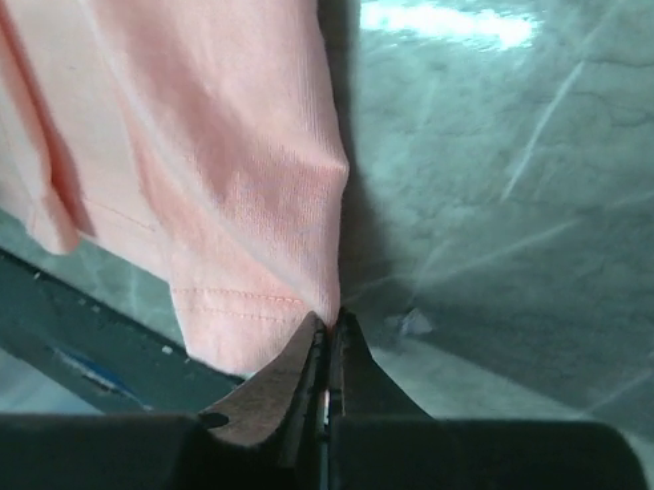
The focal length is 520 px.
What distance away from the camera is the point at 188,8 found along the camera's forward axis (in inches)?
5.11

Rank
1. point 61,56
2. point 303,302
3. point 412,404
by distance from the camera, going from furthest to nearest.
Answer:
point 61,56 → point 303,302 → point 412,404

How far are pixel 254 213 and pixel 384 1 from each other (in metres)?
0.065

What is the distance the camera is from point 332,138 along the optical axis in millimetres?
123

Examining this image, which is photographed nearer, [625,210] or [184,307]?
[625,210]

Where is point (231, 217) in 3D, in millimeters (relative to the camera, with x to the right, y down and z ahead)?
(-26, -8, 148)

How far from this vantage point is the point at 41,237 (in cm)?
24.2

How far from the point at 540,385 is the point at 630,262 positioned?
46 millimetres

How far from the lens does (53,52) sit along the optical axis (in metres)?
0.178

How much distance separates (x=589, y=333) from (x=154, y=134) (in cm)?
12.5

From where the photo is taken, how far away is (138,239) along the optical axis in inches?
8.25

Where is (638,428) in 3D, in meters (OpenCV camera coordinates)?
(0.076, 0.045, 0.122)

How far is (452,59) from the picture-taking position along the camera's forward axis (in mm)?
101

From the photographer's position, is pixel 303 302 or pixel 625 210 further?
pixel 303 302

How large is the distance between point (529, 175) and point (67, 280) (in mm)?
253

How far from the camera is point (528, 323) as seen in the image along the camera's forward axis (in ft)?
0.407

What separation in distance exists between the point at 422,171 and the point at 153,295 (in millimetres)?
154

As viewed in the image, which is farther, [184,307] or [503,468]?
[184,307]

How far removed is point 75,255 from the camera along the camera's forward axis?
255 mm

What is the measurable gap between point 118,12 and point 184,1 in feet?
0.068

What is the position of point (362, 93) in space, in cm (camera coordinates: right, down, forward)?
(0.8, -3.3, 11.6)

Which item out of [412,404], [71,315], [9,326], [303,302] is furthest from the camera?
[9,326]

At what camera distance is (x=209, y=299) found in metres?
0.183
